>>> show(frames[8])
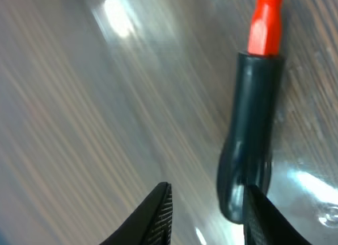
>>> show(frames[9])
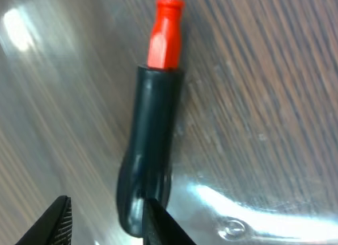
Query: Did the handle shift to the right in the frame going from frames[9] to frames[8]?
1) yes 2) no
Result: 1
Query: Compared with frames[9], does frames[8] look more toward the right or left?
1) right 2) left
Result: 2
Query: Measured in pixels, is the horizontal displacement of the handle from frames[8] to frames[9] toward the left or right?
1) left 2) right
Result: 1
